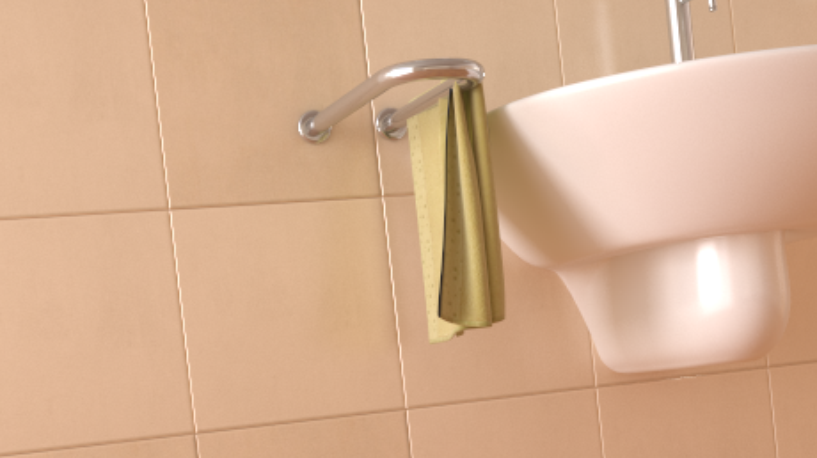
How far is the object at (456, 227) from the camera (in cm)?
182.6
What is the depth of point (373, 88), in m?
1.782
